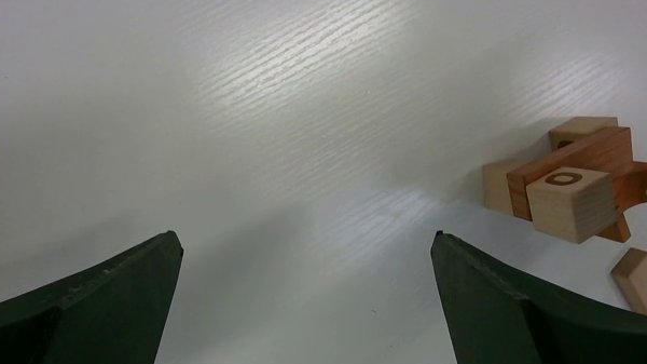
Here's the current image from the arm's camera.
Direction to move the gripper sideways, away from the pale tan cube seen at (x=497, y=196): left.
The gripper is, relative to the tan block seen at (x=572, y=200) in this image, on the left.
